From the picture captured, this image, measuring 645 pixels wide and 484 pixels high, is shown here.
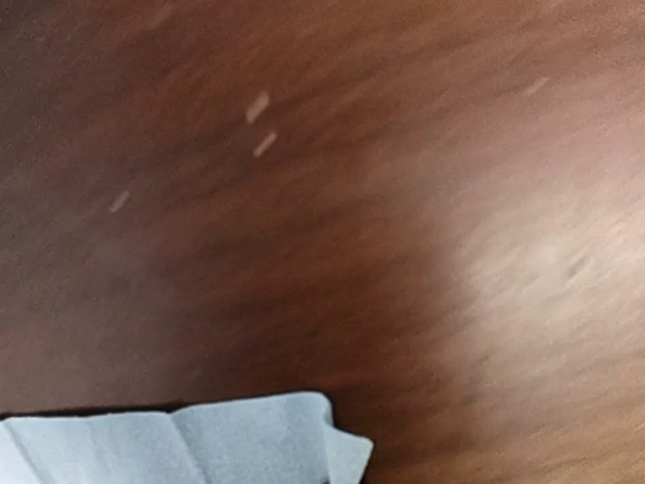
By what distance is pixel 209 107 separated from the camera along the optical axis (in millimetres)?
68

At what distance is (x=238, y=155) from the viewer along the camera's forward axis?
7.0cm

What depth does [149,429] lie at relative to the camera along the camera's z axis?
0.085 metres

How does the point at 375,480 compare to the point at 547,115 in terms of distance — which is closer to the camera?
the point at 547,115

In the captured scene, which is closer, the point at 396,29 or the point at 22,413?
the point at 396,29

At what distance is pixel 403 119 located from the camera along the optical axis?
67mm

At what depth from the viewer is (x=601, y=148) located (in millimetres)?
66

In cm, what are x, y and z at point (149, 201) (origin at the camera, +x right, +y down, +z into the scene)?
(-2.9, -0.7, 7.2)

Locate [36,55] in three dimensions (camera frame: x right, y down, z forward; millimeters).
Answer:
(-50, -33, 66)

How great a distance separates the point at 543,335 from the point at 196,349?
0.064 meters

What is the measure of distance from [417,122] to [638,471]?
0.101 meters

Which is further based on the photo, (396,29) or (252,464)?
(252,464)

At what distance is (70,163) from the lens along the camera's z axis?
7.1 cm

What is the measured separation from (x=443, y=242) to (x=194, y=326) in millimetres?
45

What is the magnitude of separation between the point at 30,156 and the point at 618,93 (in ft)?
0.335

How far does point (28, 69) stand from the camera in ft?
0.218

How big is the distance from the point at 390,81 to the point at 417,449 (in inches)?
2.72

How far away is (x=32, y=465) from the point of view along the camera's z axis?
3.57 inches

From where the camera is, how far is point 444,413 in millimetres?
82

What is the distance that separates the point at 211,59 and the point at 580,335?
3.16 inches

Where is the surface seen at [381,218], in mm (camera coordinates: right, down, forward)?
(9, -4, 72)
